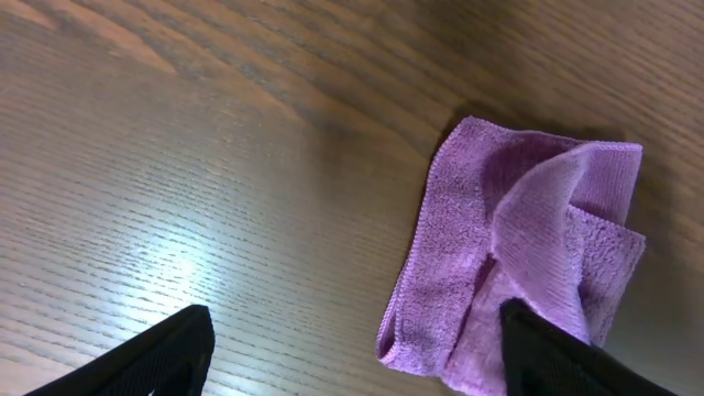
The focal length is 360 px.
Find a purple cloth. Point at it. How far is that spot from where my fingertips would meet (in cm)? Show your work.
Where the fingertips would meet: pixel (351, 325), depth ≈ 9.5 cm
Purple cloth: pixel (521, 237), depth ≈ 21.4 cm
Ahead = object depth - fingertip depth = 21.4 - 9.5 = 11.9 cm
Right of the fingertips ≈ 10.1 cm
Down from the fingertips ≈ -1.1 cm
Total distance = sqrt(ahead^2 + right^2 + down^2) = sqrt(11.9^2 + 10.1^2 + (-1.1)^2) = 15.6 cm
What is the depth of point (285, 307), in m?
0.219
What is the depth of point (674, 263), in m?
0.260
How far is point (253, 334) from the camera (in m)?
0.218
